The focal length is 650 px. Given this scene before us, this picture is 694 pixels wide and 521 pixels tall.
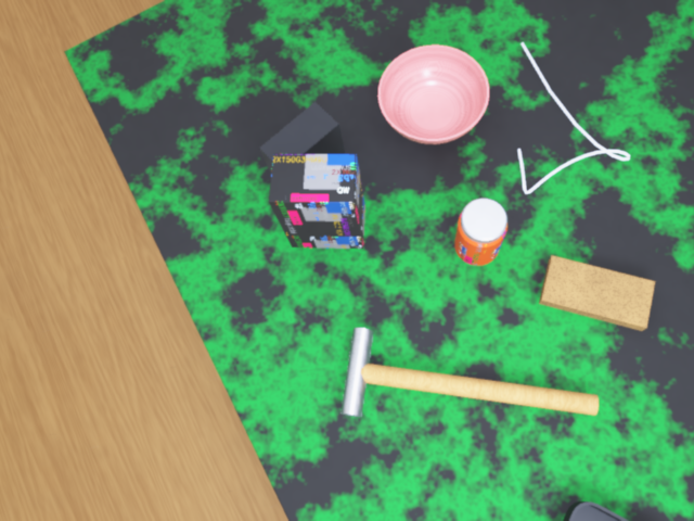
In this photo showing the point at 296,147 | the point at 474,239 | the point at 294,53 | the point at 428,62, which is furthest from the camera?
the point at 294,53

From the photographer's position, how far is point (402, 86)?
0.97 meters

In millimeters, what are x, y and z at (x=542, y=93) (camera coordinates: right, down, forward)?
(287, -244, 961)

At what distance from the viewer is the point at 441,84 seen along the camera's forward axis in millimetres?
972

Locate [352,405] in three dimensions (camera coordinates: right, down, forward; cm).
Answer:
(0.7, 18.1, 81.9)

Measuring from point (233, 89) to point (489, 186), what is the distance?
41.9 centimetres

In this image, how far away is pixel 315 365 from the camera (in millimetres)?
866

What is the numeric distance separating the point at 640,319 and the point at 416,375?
11.41 inches

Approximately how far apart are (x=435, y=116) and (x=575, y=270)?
30.0cm

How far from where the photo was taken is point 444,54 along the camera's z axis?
0.95 meters

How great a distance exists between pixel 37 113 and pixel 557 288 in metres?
1.74

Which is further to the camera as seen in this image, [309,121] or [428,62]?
[428,62]

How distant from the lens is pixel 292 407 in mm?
851

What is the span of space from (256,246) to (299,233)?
0.09 meters

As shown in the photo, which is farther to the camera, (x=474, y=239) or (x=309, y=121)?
(x=309, y=121)

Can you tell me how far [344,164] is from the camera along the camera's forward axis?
0.78 m

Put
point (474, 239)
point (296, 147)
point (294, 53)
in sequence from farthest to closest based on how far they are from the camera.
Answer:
point (294, 53), point (296, 147), point (474, 239)

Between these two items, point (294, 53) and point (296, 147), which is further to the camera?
point (294, 53)

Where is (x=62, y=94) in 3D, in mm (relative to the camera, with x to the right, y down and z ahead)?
(-872, -506, 2004)

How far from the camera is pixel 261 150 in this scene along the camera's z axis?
0.88 meters

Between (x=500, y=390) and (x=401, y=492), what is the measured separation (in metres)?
0.17

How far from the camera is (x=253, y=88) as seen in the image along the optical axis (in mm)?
1010

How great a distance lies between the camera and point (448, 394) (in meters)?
0.82
